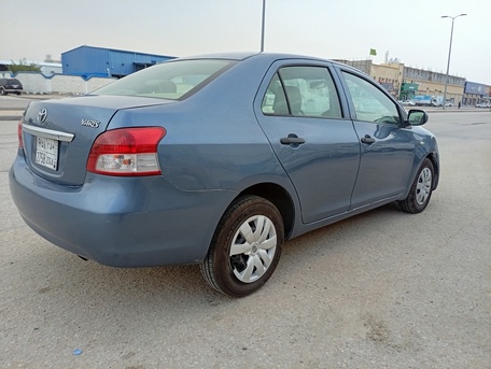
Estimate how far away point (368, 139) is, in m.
2.913
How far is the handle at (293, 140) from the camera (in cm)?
228.4
